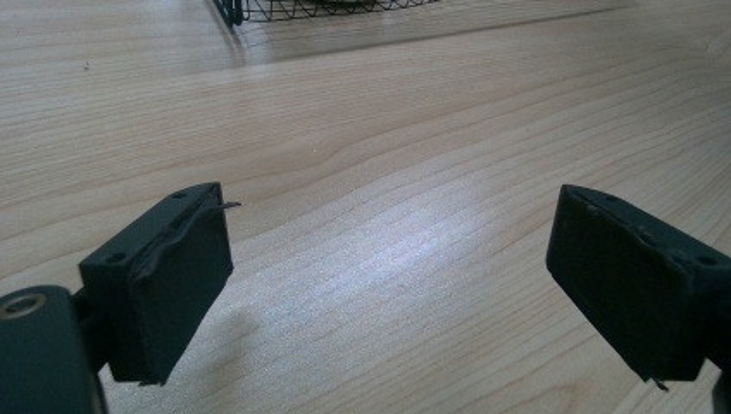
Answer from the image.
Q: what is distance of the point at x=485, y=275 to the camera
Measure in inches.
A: 6.0 in
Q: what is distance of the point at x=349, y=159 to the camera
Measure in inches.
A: 6.8 in
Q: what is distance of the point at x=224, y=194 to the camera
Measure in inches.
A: 5.9 in
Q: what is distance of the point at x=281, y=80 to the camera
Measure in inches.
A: 7.5 in
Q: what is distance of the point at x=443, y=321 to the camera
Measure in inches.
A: 5.5 in
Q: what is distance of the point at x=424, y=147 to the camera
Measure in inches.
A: 7.3 in
